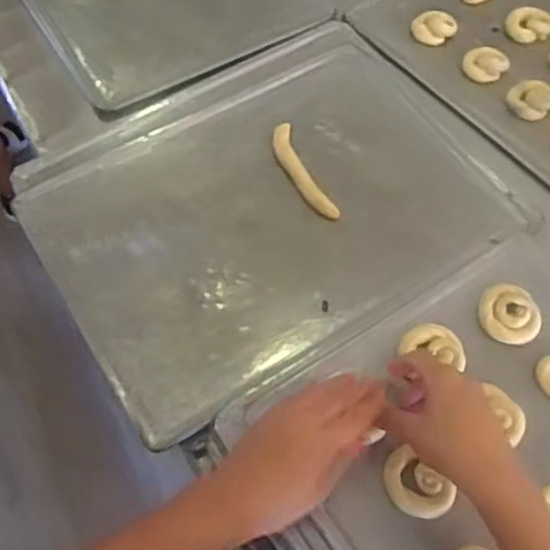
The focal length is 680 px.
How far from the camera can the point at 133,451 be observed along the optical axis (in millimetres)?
1509

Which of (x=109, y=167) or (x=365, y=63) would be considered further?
(x=365, y=63)

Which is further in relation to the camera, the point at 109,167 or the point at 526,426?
the point at 109,167

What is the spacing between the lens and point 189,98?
817 millimetres

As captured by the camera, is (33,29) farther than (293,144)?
Yes

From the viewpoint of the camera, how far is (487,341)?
61.9 cm

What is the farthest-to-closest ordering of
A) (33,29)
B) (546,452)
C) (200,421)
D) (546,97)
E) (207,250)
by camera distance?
(33,29)
(546,97)
(207,250)
(200,421)
(546,452)

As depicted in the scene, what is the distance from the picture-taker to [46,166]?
77.4cm

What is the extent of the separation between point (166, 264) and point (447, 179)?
0.320 m

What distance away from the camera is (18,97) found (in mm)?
829

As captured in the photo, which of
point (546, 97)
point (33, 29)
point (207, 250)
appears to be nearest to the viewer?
point (207, 250)

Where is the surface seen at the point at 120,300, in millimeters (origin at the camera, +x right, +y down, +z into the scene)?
(-154, 25, 685)

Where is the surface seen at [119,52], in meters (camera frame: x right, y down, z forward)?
(-0.195, -0.279, 0.867)

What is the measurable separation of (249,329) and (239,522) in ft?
0.747

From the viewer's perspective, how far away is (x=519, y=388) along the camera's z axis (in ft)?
1.945

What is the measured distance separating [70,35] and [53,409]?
96.8 cm

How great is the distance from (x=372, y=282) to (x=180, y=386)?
8.55 inches

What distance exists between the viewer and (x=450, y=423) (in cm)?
49.4

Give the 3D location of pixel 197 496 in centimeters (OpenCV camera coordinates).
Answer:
(-5.4, 15.5, 47.7)

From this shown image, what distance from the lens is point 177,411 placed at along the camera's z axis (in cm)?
62.3

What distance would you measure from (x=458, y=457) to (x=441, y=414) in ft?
0.117

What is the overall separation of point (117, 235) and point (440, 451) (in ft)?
1.320

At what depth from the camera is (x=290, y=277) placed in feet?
2.328
